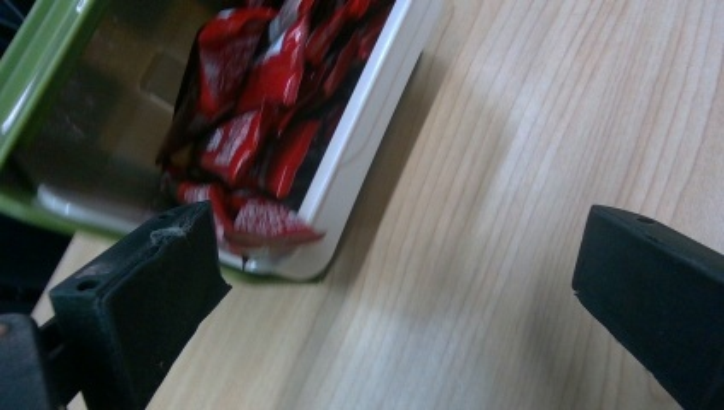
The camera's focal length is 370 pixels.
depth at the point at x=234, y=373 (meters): 0.205
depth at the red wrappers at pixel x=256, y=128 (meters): 0.135
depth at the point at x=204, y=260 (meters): 0.081
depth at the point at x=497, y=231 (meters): 0.150
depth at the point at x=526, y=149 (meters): 0.155
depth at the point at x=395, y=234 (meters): 0.177
